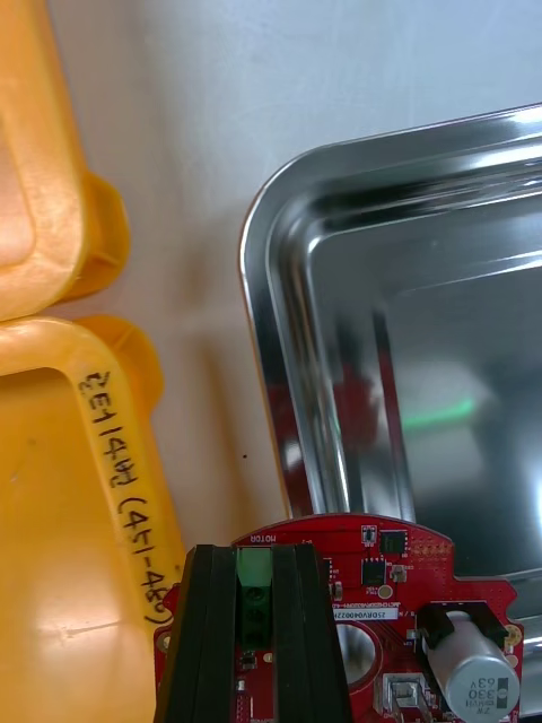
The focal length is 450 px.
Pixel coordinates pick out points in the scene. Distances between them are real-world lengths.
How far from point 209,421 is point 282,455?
1.81 inches

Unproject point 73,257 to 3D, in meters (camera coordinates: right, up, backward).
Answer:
(-0.052, 0.026, -0.122)

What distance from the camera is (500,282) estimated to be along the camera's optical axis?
19.1 cm

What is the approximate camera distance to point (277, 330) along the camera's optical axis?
0.164m

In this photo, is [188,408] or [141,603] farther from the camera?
[188,408]

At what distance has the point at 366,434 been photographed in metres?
0.202

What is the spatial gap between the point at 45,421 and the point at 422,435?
6.75 inches

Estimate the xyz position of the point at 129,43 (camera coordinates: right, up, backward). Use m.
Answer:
(-0.053, 0.123, -0.176)

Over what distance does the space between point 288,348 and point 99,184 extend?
10.3cm

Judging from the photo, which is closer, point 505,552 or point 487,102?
point 487,102

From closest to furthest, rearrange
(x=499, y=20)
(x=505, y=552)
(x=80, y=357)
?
(x=80, y=357) < (x=499, y=20) < (x=505, y=552)

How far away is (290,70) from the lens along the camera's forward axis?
0.583 ft

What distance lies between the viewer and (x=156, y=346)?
7.78 inches

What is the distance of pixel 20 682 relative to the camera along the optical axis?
0.223m

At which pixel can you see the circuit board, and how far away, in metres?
(388, 562), 0.122 metres

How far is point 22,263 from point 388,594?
138mm

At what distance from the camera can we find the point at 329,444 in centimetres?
20.2

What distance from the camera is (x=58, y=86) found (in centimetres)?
11.8
